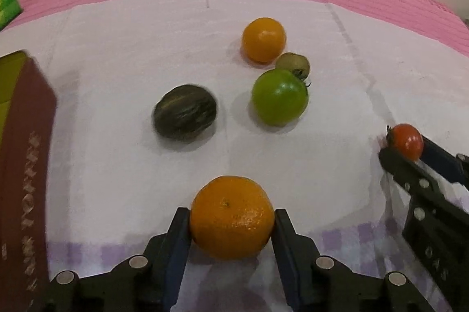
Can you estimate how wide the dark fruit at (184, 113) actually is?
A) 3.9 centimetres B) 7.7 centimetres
A)
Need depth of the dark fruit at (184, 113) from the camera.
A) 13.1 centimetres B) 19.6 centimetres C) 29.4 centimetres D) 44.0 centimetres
A)
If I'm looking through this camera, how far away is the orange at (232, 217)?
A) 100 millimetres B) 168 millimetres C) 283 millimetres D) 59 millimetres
A)
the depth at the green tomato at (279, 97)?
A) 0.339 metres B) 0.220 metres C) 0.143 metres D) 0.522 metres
C)
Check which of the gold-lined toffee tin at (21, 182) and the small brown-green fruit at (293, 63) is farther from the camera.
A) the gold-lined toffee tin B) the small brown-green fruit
B)
